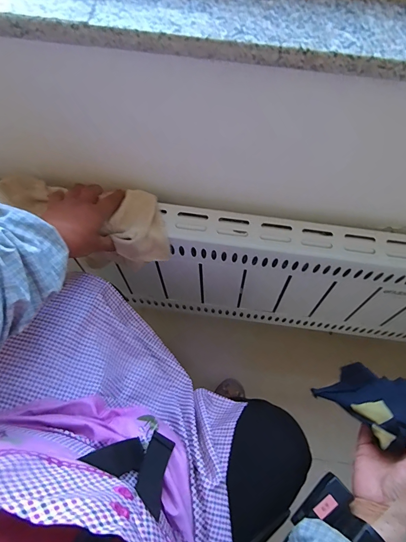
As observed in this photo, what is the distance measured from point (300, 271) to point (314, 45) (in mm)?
313

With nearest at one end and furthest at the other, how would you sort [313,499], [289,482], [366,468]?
[313,499]
[366,468]
[289,482]

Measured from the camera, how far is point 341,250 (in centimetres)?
53.3

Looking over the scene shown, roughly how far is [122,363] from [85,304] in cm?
10.3

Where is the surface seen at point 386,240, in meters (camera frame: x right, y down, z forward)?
(0.288, -0.045, 0.534)

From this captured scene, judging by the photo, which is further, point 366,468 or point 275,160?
point 275,160

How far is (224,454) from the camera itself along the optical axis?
0.422 metres

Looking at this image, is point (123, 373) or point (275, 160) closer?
point (123, 373)

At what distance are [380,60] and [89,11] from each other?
30.2cm

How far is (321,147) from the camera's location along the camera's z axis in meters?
0.886

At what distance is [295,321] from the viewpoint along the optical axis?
77.9 cm

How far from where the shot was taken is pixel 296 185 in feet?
3.032

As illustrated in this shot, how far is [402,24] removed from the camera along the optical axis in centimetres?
38.4

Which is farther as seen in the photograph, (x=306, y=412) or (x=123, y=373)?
(x=306, y=412)

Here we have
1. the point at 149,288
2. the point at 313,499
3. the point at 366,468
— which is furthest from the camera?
the point at 149,288

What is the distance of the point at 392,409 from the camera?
39.5 cm

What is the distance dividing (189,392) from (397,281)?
38.9 centimetres

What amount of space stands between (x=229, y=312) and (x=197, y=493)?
1.493 feet

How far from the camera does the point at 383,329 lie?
0.747m

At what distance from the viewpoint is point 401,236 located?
0.535 meters

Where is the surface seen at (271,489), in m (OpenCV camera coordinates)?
(0.103, 0.328, 0.472)

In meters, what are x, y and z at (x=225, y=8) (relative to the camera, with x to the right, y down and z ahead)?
(0.025, -0.270, 0.403)

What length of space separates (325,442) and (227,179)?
0.734 m
